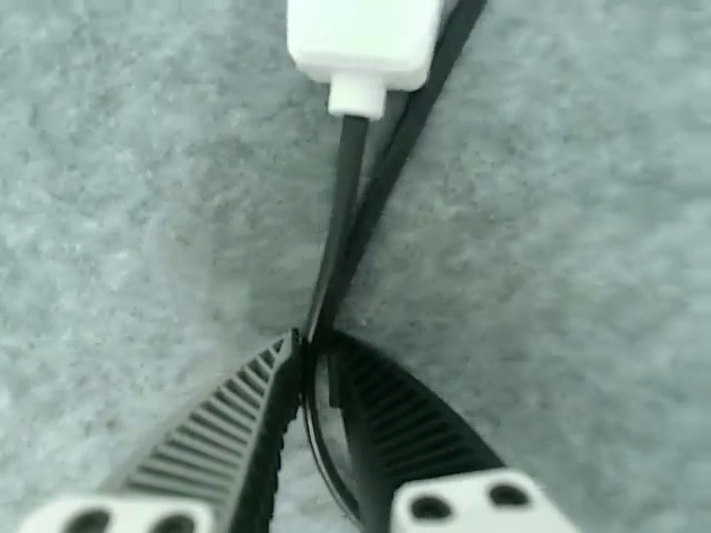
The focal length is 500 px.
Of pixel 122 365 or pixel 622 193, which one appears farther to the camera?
pixel 122 365

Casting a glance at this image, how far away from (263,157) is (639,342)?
89mm

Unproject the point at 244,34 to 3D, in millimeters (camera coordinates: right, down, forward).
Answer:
(-24, -51, 111)

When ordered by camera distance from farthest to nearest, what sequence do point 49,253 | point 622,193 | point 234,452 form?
point 49,253
point 622,193
point 234,452

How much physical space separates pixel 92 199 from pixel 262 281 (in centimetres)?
4.6

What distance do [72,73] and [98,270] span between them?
1.83 inches

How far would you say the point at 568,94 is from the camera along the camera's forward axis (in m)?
0.10

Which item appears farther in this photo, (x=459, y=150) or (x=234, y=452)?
(x=459, y=150)

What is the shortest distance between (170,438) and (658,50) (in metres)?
0.12

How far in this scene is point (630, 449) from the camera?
0.354 feet

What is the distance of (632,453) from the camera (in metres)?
0.11

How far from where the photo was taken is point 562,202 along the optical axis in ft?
0.34

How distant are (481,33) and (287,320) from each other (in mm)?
74

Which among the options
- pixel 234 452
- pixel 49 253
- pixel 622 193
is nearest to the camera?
pixel 234 452

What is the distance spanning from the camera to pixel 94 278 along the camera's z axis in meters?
0.12

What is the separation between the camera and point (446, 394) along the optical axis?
112 mm

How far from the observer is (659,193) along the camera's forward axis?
102 mm

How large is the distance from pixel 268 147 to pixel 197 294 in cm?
3.9

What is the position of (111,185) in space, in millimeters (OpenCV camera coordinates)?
(-57, -19, 119)

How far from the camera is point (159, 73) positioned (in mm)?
115

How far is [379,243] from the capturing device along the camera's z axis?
11.0 centimetres

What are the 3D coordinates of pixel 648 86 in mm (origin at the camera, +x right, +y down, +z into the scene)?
(59, -36, 100)

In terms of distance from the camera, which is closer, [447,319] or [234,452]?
[234,452]
